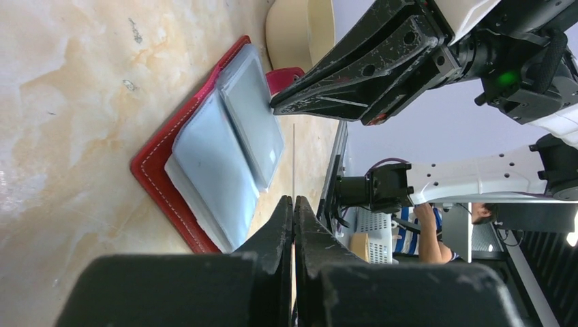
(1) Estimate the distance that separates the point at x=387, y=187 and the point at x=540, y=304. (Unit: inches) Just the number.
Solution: 214.6
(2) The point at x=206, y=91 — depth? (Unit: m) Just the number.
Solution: 0.175
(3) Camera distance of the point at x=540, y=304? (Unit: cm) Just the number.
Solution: 425.8
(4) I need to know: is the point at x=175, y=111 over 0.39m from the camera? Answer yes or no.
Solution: no
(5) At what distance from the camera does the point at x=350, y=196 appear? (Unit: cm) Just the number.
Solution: 57.9
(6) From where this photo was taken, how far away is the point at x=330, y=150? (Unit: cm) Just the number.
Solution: 61.3
